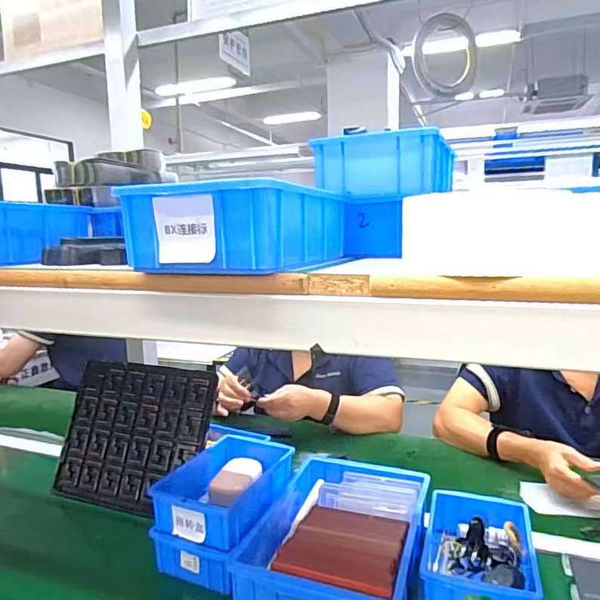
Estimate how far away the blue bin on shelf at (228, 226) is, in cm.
42.1
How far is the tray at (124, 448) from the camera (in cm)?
88.4
